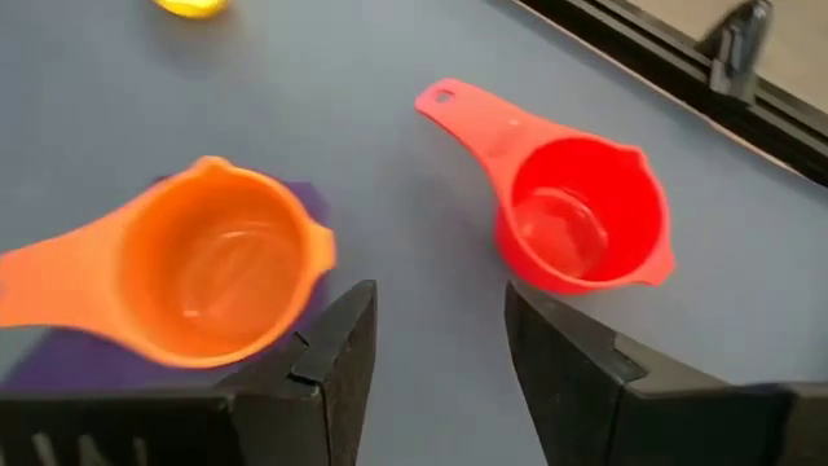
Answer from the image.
### In the photo, does the red cup near x=578, y=227 need to be moved right or left to come in line with the stationary gripper?
left

### Horizontally speaking, does the orange cup near x=212, y=275 need to move left or right to be in the middle of the image?
right

### Say the robot moves its gripper 2.2 inches forward in the direction it's pointing. Would the fingertips end up past where they'd be level with the red cup near x=578, y=227?
nope

